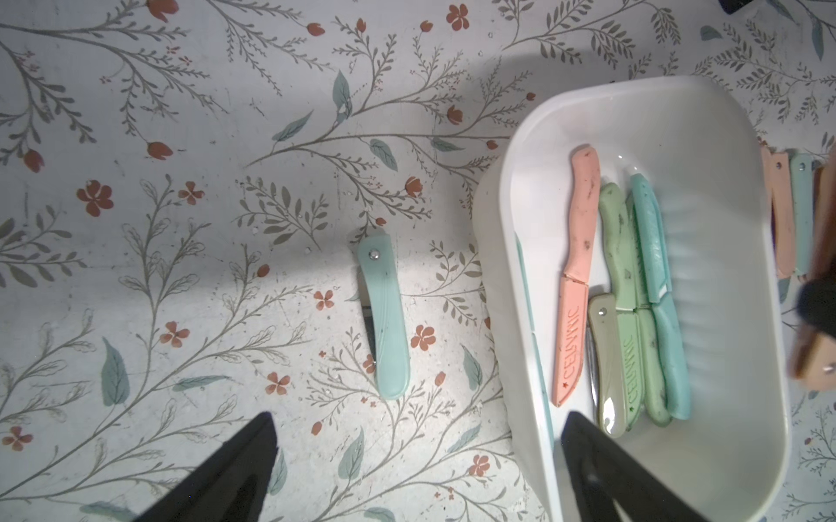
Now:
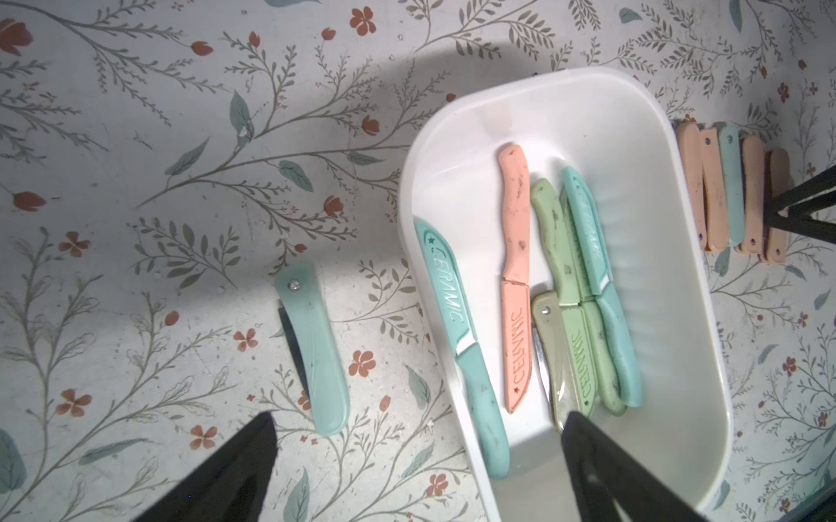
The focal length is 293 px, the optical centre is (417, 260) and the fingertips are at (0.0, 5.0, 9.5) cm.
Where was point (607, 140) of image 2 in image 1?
[684, 152]
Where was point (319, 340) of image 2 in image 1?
[391, 309]
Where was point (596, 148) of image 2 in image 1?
[669, 158]
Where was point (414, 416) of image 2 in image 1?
[465, 395]
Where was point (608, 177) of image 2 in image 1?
[676, 188]
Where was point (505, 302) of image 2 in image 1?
[563, 298]
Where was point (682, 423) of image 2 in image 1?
[734, 440]
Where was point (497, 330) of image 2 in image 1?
[552, 324]
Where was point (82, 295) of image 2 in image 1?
[192, 239]
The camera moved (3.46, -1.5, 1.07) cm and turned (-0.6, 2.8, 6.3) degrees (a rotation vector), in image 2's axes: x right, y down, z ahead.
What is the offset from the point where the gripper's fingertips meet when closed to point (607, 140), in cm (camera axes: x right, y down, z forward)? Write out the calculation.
Same point in image 1: (684, 152)
Lens distortion: small
Without the rotation = (684, 152) rotated by (0.6, -2.8, -6.3) degrees = (647, 126)
Disparity in x = 647 - 607 = 40 px
Pixels from centre = 647 - 417 = 230 px
Depth = (focal length × move right - pixels from centre × move ahead) / disparity = (293 × 3.46 - 230 × 1.07) / 40 = (1013.78 - 246.1) / 40 = 767.68 / 40 = 19.2 cm
Right of the camera ≈ 12.5 cm
Down from the camera ≈ -7.4 cm
Offset = (right, down, depth) - fingertips = (12.5, -7.4, 19.2) - (0.0, 5.0, 9.5) = (12.5, -12.4, 9.7) cm
Between the fingers? no
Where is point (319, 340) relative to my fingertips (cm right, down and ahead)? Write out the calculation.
Same point in image 1: (391, 309)
Lens distortion: small
Without the rotation = (391, 309) rotated by (0.6, -2.8, -6.3) degrees = (382, 309)
Disparity in x = 382 - 319 = 63 px
Pixels from centre = 382 - 417 = -35 px
Depth = (focal length × move right - pixels from centre × move ahead) / disparity = (293 × 3.46 - (-35) × 1.07) / 63 = (1013.78 - (-37.45)) / 63 = 1051.23 / 63 = 16.7 cm
Right of the camera ≈ -5.6 cm
Down from the camera ≈ 4.3 cm
Offset = (right, down, depth) - fingertips = (-5.6, 4.3, 16.7) - (0.0, 5.0, 9.5) = (-5.6, -0.7, 7.2) cm
Between the fingers? no
